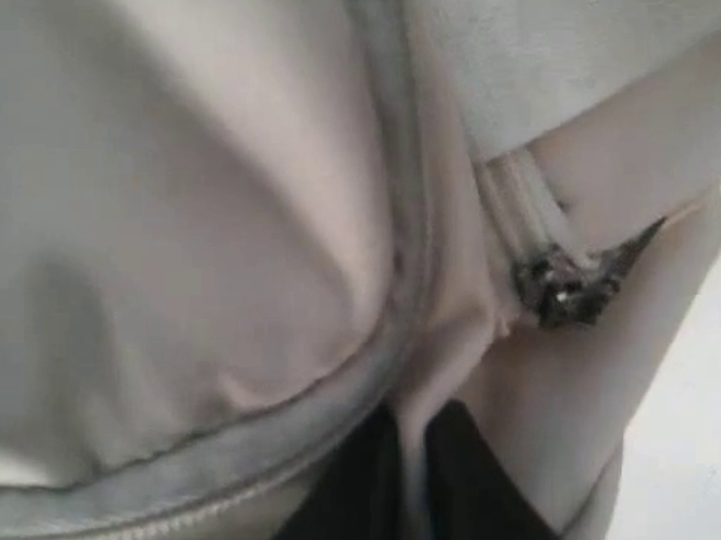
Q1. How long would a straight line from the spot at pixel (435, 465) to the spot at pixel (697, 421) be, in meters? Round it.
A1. 0.18 meters

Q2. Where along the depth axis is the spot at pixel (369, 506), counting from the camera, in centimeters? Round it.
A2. 9 centimeters

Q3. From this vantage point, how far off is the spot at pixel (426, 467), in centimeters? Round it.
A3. 10 centimeters

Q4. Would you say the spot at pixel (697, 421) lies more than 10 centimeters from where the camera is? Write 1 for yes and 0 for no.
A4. 1

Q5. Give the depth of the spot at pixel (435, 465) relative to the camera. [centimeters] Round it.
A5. 9 centimeters

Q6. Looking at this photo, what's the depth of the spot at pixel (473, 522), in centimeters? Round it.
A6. 8 centimeters

